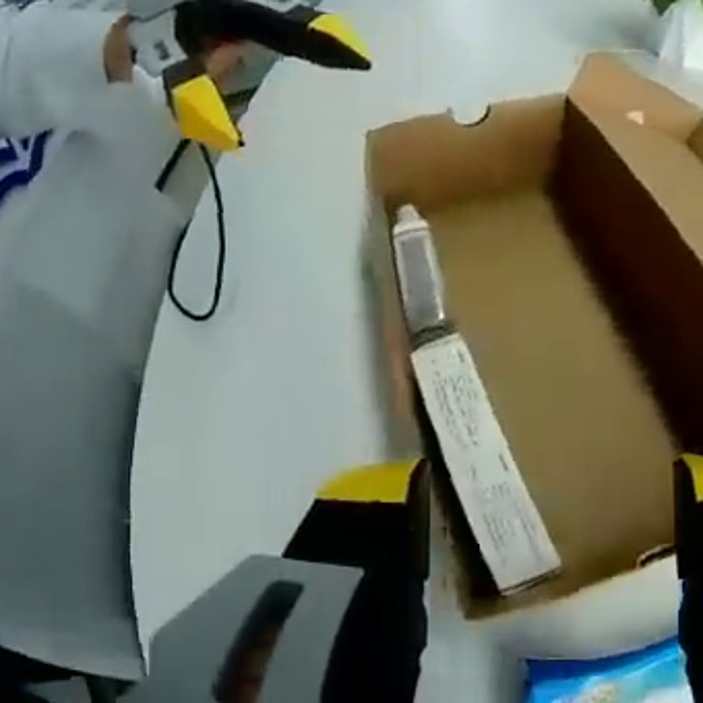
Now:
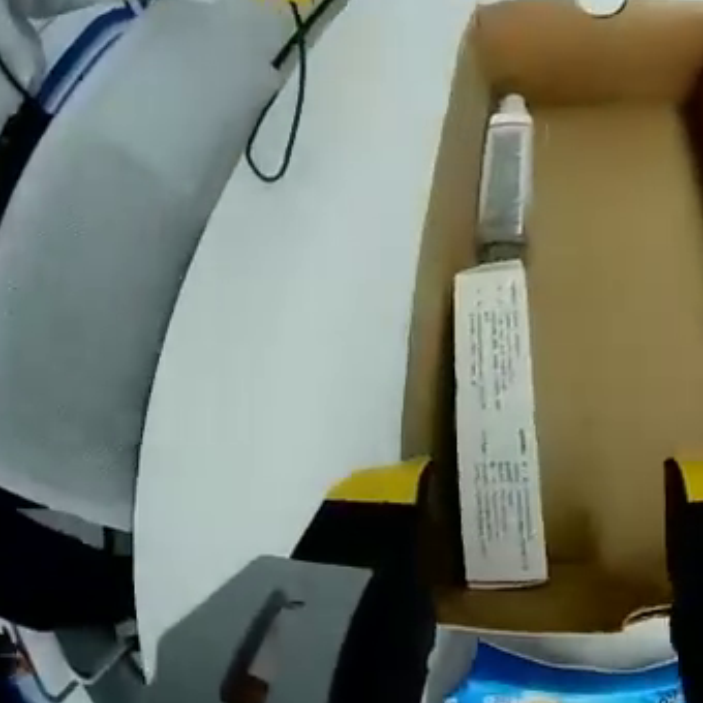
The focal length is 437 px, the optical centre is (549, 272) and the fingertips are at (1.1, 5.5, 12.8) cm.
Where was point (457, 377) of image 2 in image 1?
[436, 430]
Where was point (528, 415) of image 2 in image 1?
[501, 443]
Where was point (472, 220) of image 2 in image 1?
[402, 315]
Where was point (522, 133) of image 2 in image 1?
[423, 236]
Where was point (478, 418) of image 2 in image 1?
[463, 456]
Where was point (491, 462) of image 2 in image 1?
[484, 486]
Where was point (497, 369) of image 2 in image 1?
[465, 416]
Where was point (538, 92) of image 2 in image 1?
[429, 198]
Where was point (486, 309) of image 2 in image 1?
[443, 374]
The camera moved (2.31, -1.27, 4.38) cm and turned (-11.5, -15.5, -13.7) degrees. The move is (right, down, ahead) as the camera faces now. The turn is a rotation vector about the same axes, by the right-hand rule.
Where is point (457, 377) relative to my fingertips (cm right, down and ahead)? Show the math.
Match in image 1: (436, 430)
Lens distortion: too large to triangulate
Depth ≈ 14.7 cm
Right of the camera ≈ -3.2 cm
Down from the camera ≈ 3.7 cm
Offset = (right, down, depth) - fingertips = (-3.2, 3.7, 14.7) - (1.1, 5.5, 12.8) = (-4.3, -1.8, 1.9) cm
Would closing now pinch that exact spot? no
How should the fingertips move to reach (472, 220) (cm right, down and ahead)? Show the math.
Match in image 1: (402, 315)
Lens distortion: too large to triangulate
Depth ≈ 21.5 cm
Right of the camera = (x - centre x) · depth / focal length = (472 - 549) · 21.5 / 437 = -3.8 cm
Down from the camera = (y - centre y) · depth / focal length = (220 - 272) · 21.5 / 437 = -2.6 cm
Offset = (right, down, depth) - fingertips = (-3.8, -2.6, 21.5) - (1.1, 5.5, 12.8) = (-4.9, -8.1, 8.7) cm
Would closing now pinch that exact spot? no
